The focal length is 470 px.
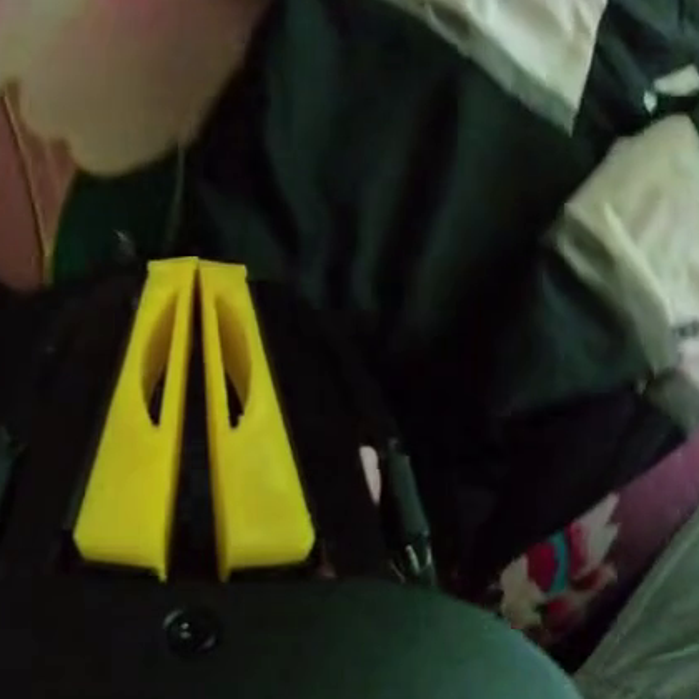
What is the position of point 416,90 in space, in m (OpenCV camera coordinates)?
(0.067, -0.209, 0.361)

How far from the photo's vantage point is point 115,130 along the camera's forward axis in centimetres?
33.5

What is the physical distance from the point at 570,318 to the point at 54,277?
1.280 ft

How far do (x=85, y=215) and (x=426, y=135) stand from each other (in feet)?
0.94

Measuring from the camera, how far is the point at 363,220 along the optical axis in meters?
0.34

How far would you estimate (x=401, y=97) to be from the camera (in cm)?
35.6

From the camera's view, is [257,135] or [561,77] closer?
[257,135]

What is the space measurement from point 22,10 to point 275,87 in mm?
337

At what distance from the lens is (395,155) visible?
1.147 feet

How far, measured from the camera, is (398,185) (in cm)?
35.0

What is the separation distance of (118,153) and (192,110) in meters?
0.07

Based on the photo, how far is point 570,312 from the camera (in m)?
0.33

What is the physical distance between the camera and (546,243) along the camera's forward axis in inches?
13.84

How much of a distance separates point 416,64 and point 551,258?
19.5 cm

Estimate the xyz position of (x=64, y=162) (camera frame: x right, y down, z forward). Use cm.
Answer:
(-23.6, -15.7, 32.3)

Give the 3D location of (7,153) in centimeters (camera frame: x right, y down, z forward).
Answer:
(-29.5, -17.0, 31.3)

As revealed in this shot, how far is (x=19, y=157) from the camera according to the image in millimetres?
315

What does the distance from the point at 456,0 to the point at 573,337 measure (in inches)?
12.25

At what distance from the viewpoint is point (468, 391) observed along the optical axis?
1.114 feet
